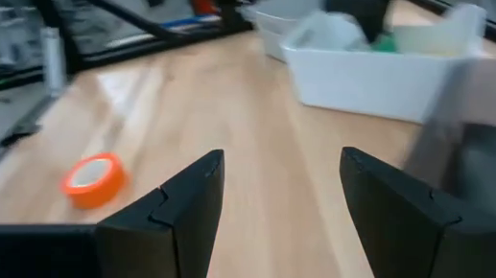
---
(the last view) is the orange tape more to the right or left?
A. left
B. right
A
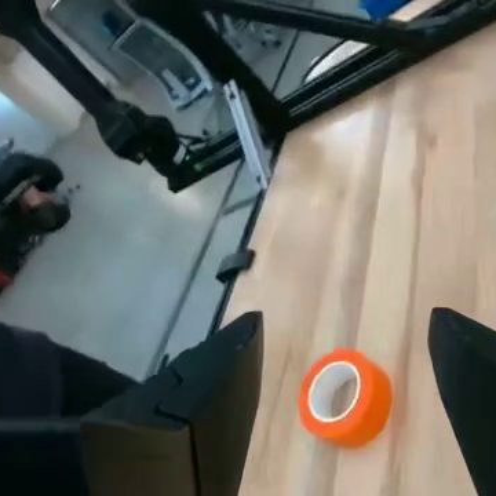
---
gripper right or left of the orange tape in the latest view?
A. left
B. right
A
